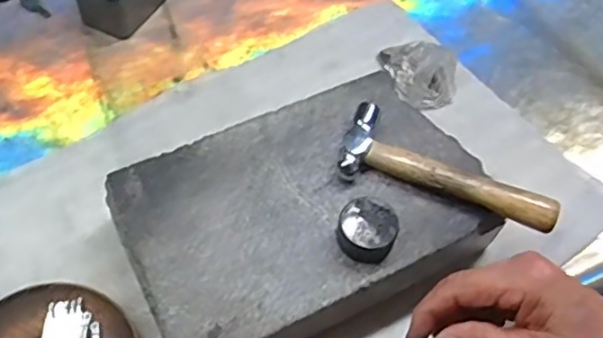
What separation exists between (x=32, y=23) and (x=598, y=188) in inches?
20.54

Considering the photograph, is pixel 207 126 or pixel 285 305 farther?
pixel 207 126

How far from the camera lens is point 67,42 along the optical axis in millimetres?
564

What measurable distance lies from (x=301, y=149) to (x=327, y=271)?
0.096 meters

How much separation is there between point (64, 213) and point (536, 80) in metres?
0.428

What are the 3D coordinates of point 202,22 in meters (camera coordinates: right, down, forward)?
(-0.097, -0.143, 0.595)

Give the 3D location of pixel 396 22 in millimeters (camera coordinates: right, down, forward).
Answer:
(93, -145, 602)

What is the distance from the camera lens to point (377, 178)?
431 mm

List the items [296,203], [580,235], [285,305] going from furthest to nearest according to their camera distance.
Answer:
[580,235] → [296,203] → [285,305]

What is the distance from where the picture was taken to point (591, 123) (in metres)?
0.544

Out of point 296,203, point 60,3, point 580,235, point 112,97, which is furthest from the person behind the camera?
point 60,3

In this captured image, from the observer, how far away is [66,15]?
1.903 ft

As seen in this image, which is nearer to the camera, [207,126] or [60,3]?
[207,126]

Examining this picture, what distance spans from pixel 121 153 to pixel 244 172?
12.7cm

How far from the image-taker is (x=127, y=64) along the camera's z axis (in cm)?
55.4

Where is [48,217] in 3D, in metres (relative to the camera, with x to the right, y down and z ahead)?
(-0.191, 0.036, 0.463)

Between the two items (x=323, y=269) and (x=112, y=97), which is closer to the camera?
(x=323, y=269)

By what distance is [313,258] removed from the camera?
15.54 inches

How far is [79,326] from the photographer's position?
40.7cm

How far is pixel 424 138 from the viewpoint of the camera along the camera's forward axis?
0.454m

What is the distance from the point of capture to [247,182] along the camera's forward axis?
42.5 cm

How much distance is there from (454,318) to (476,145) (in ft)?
0.722

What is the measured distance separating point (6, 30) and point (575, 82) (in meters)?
0.530
